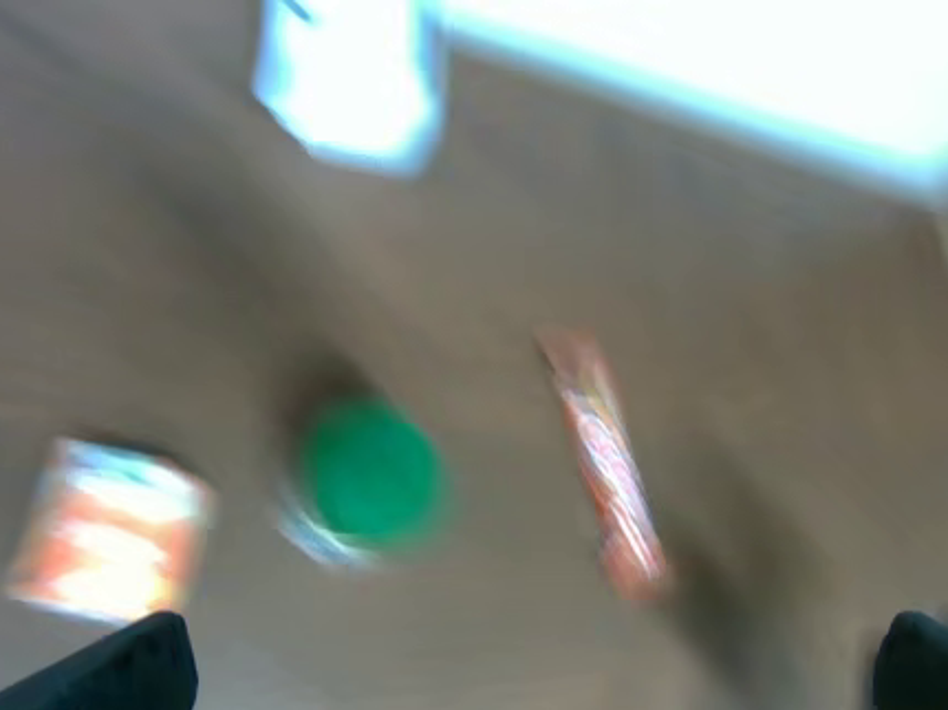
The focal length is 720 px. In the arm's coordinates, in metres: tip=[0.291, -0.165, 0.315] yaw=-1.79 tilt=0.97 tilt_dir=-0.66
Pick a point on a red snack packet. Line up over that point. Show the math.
Red snack packet: at (636, 563)
Spot straight below the gripper: (179, 673)
Error right in the picture ~ 0.289 m
Error up in the picture ~ 0.079 m
Picture right, in the arm's axes = (cos(yaw), sin(yaw)) = (cos(-1.79), sin(-1.79)) = (-0.217, -0.976)
Picture up, in the arm's axes = (-sin(yaw), cos(yaw)) = (0.976, -0.217)
Move = error right * picture right + error up * picture up = 0.289 * (-0.217, -0.976) + 0.079 * (0.976, -0.217) = (0.014, -0.299) m
Goal = tip + move = (0.291, -0.165) + (0.014, -0.299) = (0.305, -0.464) m
Length of the move = sqrt(0.014**2 + (-0.299)**2) = 0.299 m
Lined up already (within 0.02 m)? 0.299 >= 0.02, so no
